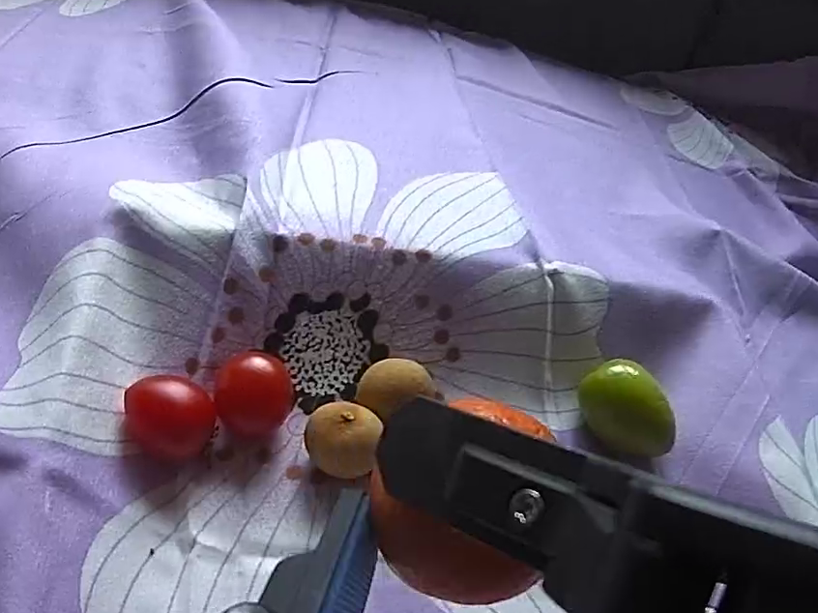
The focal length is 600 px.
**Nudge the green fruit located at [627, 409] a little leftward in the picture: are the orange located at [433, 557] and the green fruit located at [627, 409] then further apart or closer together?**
Closer together

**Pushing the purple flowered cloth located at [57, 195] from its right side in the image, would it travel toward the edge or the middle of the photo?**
The edge

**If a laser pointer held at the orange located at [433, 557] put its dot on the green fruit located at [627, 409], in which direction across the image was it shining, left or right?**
Right

